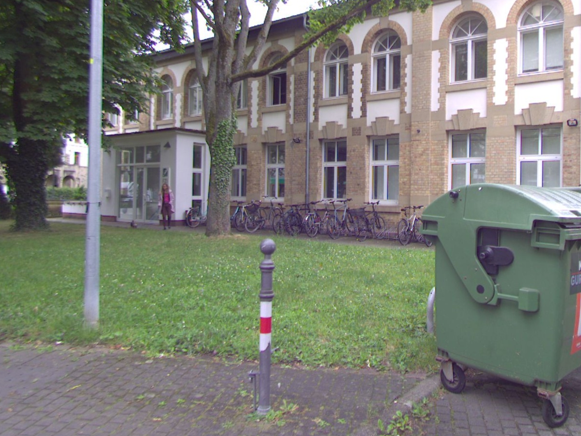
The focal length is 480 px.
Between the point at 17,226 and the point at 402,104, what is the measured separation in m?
12.1

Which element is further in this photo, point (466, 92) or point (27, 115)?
point (27, 115)

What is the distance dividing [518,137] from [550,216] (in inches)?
458

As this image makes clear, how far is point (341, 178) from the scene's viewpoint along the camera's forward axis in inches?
817

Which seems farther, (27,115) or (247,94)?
(247,94)

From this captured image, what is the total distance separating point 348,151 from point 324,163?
4.33 feet

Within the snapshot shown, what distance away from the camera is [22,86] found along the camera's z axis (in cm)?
1521

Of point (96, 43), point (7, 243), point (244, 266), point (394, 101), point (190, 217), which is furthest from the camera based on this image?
point (190, 217)

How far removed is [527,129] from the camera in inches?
518

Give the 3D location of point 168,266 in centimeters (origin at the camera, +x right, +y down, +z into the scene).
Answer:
(-189, 72, 797)

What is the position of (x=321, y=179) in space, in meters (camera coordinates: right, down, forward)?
(1.16, -1.35, 17.67)

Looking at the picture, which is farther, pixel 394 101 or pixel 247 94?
pixel 247 94

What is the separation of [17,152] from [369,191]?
431 inches

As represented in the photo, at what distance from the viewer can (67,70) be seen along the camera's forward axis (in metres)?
13.4

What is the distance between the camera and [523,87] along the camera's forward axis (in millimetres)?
12626

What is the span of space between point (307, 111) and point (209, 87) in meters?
5.18

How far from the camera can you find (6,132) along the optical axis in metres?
13.0

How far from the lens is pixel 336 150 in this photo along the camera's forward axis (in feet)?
56.6

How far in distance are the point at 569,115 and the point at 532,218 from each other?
11166 millimetres

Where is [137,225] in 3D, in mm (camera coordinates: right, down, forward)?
(-5284, 229, 17736)

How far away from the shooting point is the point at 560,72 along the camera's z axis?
1198 cm

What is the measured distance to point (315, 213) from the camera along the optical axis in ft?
51.4

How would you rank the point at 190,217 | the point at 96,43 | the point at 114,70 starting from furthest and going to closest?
the point at 190,217 → the point at 114,70 → the point at 96,43
